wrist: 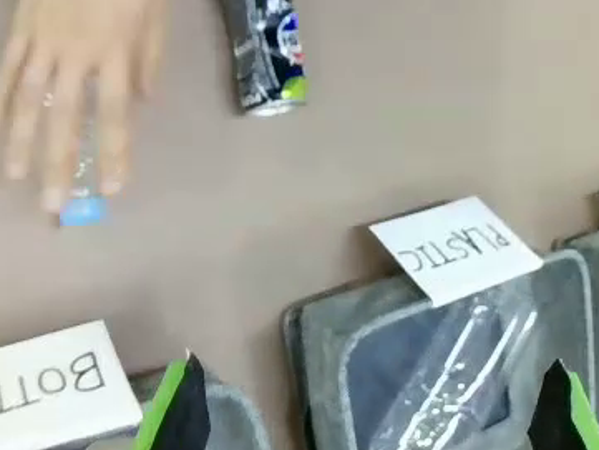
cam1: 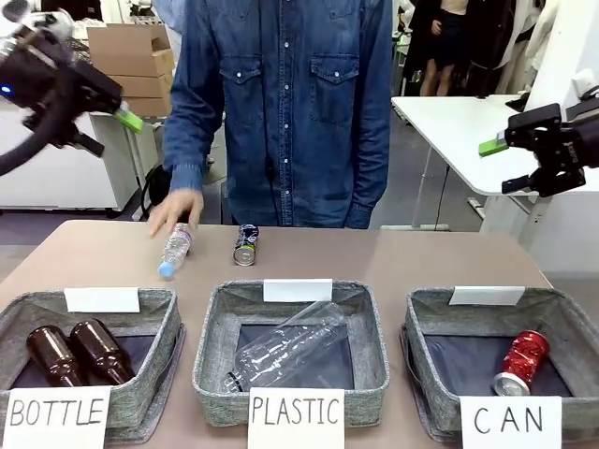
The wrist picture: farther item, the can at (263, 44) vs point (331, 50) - Point (331, 50).
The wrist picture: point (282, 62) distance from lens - 0.458 m.
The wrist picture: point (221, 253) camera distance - 0.478 m.
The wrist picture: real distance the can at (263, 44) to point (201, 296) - 0.203 m.
